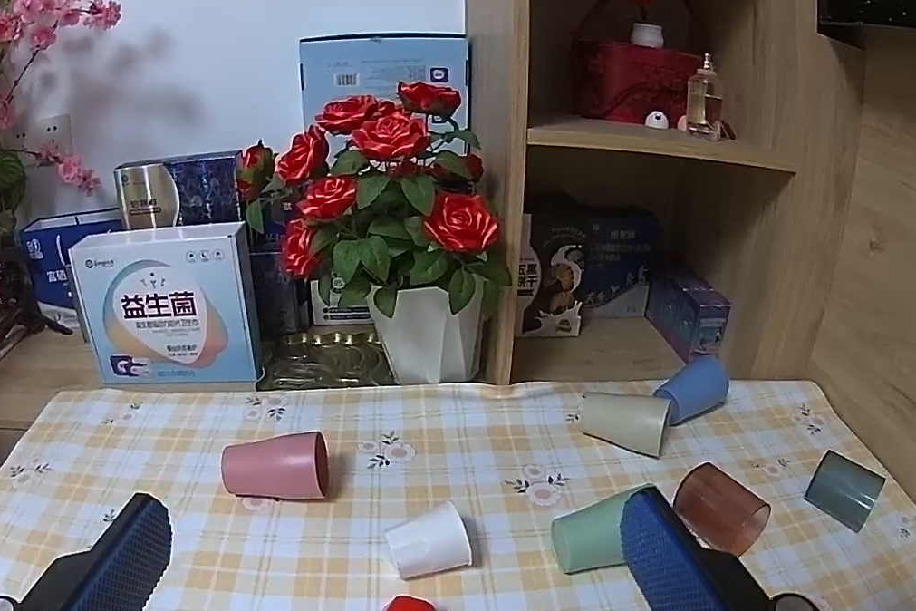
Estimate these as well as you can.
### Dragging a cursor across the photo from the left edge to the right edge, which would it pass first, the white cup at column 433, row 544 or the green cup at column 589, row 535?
the white cup

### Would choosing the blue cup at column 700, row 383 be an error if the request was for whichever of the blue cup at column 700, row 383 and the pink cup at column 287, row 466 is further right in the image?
no

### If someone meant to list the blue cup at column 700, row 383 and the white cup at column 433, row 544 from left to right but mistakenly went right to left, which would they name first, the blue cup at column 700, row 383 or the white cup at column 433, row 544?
the blue cup

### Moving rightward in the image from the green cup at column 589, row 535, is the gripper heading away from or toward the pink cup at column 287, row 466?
away from

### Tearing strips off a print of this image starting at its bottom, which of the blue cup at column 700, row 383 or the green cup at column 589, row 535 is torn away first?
the green cup

